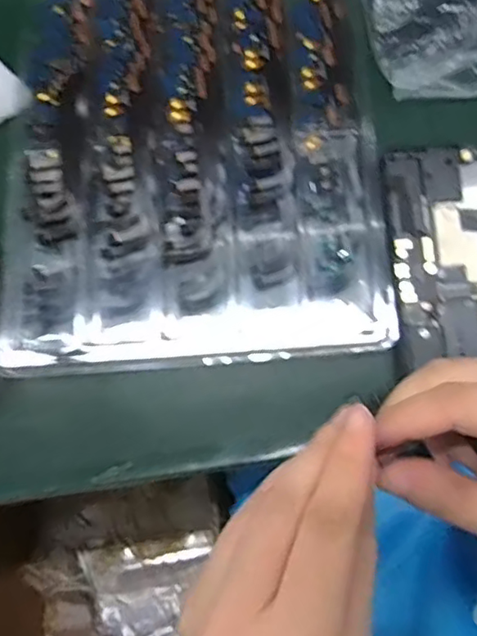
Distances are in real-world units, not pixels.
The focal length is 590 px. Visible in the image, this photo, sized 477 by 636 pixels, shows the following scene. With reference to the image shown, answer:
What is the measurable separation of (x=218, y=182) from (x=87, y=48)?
0.421ft

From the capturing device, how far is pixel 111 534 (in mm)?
889

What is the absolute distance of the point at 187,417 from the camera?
0.357m

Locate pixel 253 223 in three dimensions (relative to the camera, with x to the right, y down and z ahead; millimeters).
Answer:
(10, -58, 346)

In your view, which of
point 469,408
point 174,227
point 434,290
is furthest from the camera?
point 174,227

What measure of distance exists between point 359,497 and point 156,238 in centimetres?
20.6

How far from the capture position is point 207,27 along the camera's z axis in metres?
0.368

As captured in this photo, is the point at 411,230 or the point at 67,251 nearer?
the point at 411,230

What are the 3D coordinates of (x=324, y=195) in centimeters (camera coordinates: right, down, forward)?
(5.3, -7.6, 34.7)

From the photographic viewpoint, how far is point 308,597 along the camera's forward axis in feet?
0.608

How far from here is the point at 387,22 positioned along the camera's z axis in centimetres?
35.5

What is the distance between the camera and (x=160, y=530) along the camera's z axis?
0.886 m

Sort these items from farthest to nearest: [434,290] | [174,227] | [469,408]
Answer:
[174,227]
[434,290]
[469,408]

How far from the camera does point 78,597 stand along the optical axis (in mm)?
983

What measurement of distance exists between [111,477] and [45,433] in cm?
5.3

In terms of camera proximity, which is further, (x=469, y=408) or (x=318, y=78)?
(x=318, y=78)

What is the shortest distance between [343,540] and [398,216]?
19.6 centimetres

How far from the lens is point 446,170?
1.060 feet

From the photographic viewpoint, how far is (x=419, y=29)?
35.2cm

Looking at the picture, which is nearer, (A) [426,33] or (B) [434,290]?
(B) [434,290]

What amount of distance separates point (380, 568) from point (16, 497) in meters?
0.215

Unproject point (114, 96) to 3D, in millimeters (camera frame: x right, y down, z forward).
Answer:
(-77, -141, 367)

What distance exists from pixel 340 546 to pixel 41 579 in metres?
0.942
